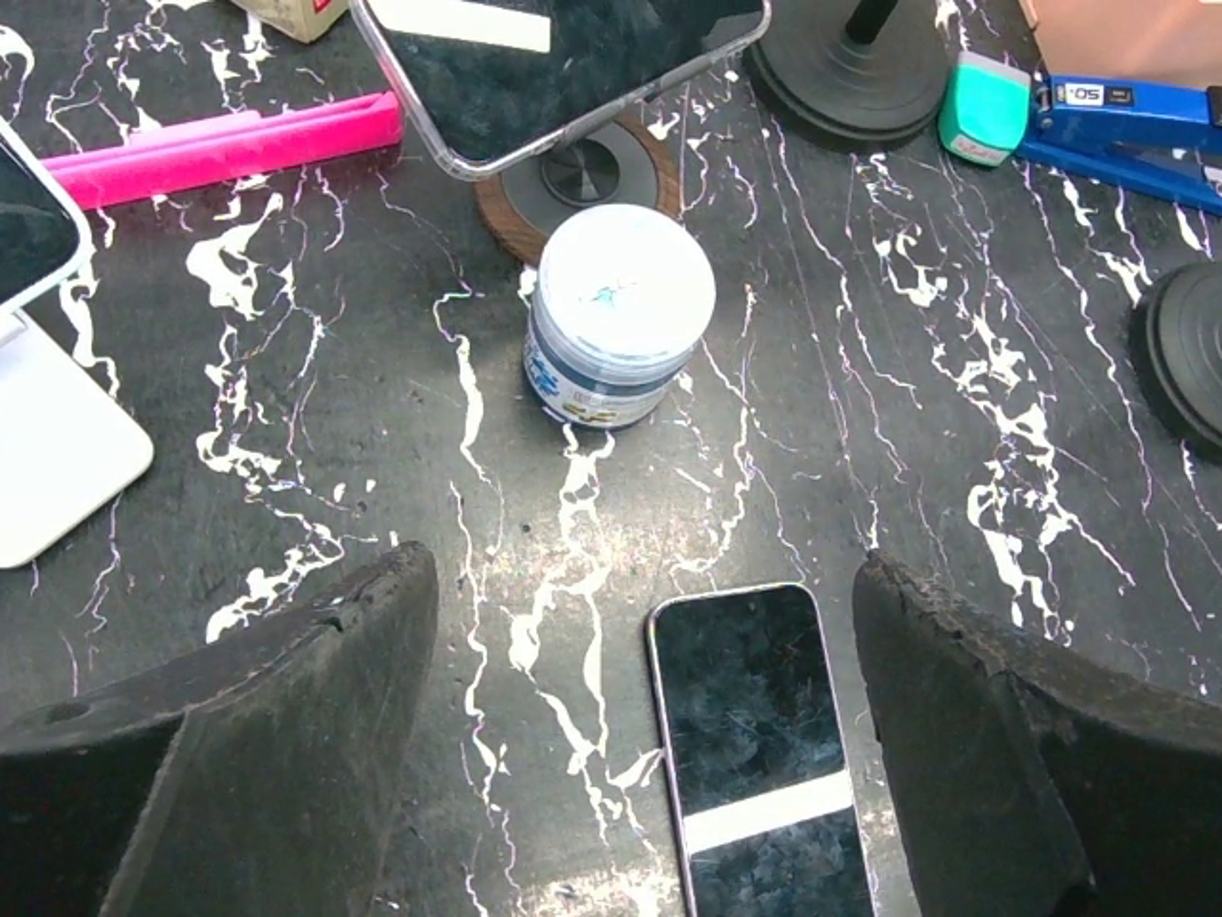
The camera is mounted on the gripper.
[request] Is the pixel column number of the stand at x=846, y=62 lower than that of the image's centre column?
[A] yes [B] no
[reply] B
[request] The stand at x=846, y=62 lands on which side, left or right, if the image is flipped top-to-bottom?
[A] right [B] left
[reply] A
